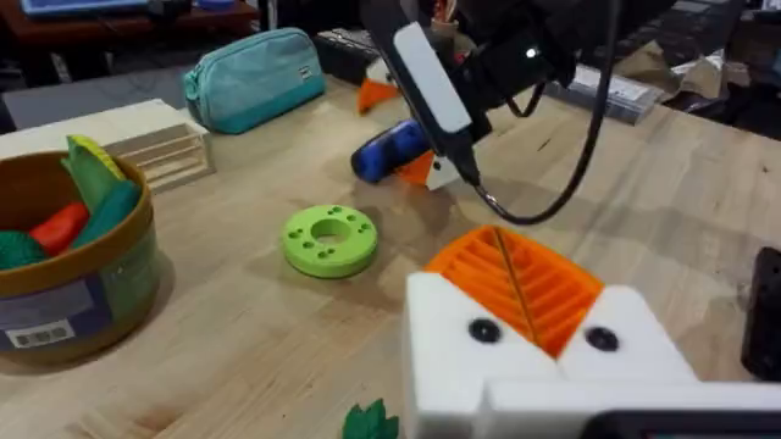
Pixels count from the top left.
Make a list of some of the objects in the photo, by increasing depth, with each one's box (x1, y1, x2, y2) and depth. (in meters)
1. brown bucket: [0, 152, 160, 363], 0.274 m
2. dark green toy vegetable: [71, 179, 140, 249], 0.299 m
3. red toy vegetable: [29, 202, 89, 257], 0.325 m
4. black remote control: [741, 248, 781, 382], 0.371 m
5. green plastic ring: [282, 205, 378, 278], 0.431 m
6. teal pencil case: [184, 28, 325, 134], 0.573 m
7. clear plastic case: [545, 65, 663, 124], 0.740 m

